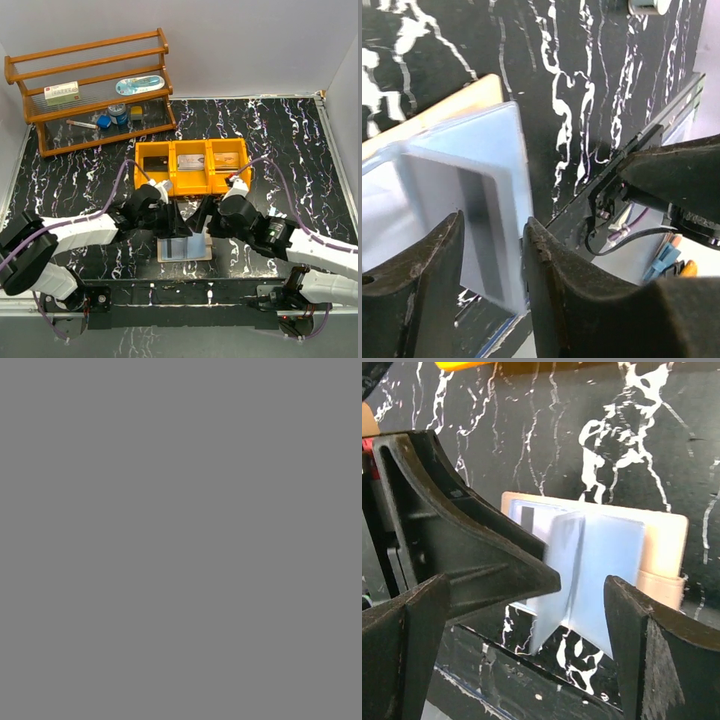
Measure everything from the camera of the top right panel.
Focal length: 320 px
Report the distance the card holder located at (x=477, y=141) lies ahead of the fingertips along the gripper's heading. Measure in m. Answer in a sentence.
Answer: Along the gripper's pointing direction, the card holder located at (x=477, y=141) lies ahead of the fingertips by 0.046 m.
